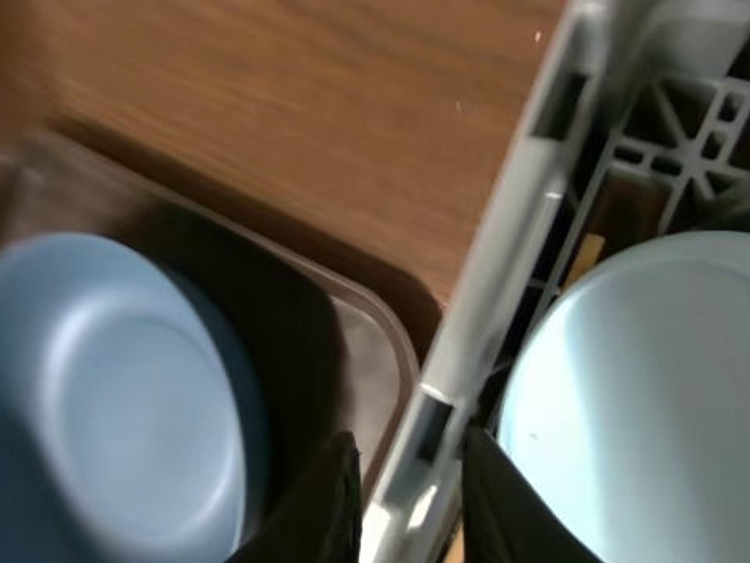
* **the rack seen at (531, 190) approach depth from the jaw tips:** 4.5 cm
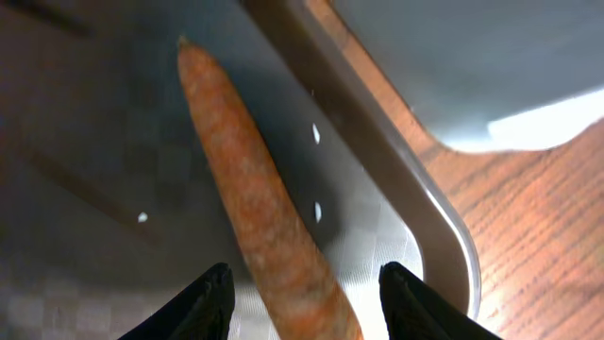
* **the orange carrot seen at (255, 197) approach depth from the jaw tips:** 1.2 cm
